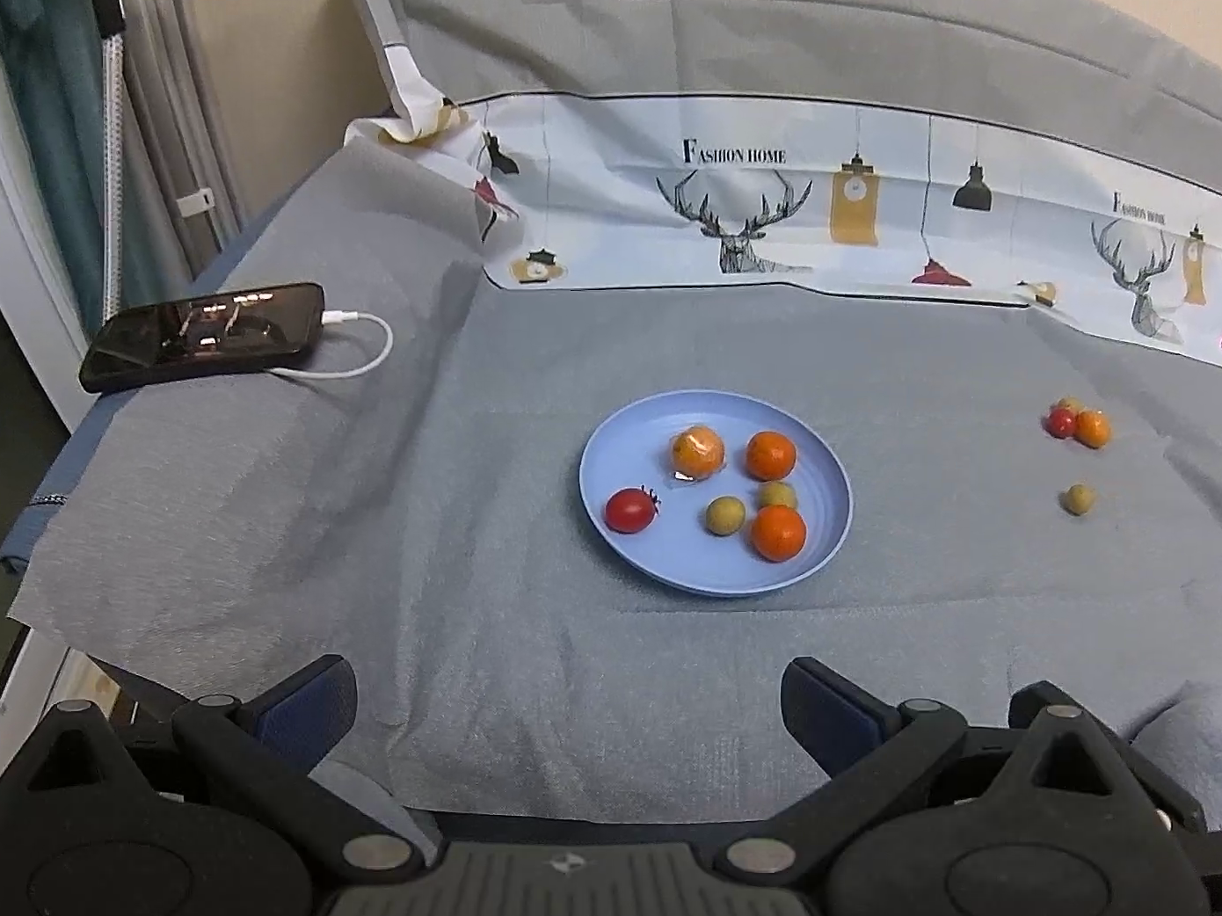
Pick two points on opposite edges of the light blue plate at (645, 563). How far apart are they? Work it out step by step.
Actual size ~ 19.6 cm
Edge pixels: (579, 493), (850, 493)
Size in pixels = 850 - 579 = 271 px
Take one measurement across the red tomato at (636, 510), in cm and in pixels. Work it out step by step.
Actual size ~ 3.7 cm
Edge pixels: (603, 510), (658, 510)
Size in pixels = 658 - 603 = 55 px
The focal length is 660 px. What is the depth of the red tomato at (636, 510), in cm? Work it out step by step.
Distance = focal length * actual size / size in pixels = 660 * 3.7 / 55 = 44.4 cm
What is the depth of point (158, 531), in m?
0.268
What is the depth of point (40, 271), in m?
0.718
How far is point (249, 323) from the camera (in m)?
0.353
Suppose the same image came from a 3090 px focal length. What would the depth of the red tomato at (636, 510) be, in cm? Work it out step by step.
Distance = focal length * actual size / size in pixels = 3090 * 3.7 / 55 = 207.9 cm
